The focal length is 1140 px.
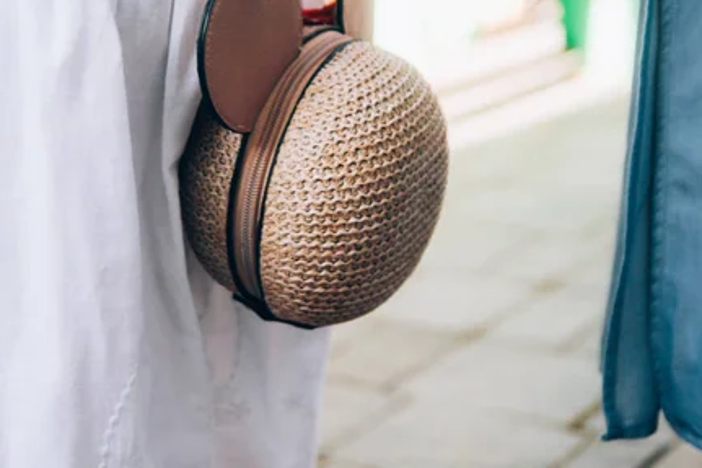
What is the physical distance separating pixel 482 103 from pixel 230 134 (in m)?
3.77

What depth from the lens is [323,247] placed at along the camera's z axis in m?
0.93

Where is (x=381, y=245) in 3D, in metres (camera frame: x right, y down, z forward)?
(0.03, 0.01, 0.96)

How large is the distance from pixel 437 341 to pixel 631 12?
2.85 metres

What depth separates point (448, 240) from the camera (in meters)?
3.18

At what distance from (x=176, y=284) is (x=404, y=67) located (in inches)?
10.8

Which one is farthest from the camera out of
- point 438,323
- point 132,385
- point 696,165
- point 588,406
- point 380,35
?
point 380,35

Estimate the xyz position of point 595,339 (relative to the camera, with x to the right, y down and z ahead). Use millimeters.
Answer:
(520, 225, 2457)

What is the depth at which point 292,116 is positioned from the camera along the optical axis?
3.08ft

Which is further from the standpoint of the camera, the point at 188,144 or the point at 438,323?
the point at 438,323

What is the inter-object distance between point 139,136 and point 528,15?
518cm

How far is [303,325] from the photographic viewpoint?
0.99m

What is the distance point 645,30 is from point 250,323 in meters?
0.48

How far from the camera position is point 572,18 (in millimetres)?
5031

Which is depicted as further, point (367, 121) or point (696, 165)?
point (696, 165)

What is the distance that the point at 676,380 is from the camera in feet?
3.89

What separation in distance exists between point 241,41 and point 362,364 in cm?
151

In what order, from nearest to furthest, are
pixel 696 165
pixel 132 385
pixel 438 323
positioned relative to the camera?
1. pixel 132 385
2. pixel 696 165
3. pixel 438 323

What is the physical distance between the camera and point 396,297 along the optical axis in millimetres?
2740

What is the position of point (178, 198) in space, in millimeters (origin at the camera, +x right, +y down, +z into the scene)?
(-146, -30, 961)

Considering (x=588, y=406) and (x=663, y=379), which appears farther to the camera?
(x=588, y=406)

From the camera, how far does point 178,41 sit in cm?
93

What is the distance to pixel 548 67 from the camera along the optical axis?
17.1ft
